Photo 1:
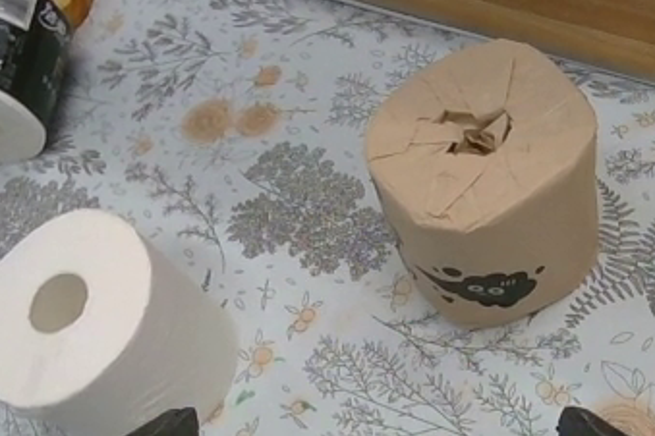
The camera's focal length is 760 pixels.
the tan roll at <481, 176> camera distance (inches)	13.3
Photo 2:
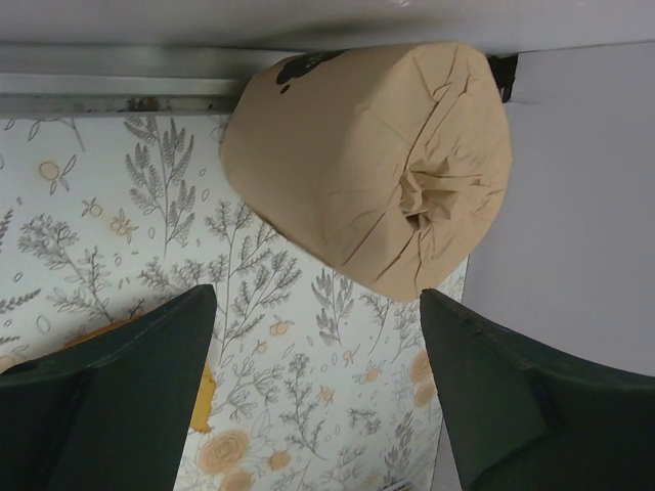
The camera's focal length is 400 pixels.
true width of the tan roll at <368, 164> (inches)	3.8
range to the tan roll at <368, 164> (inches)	5.9
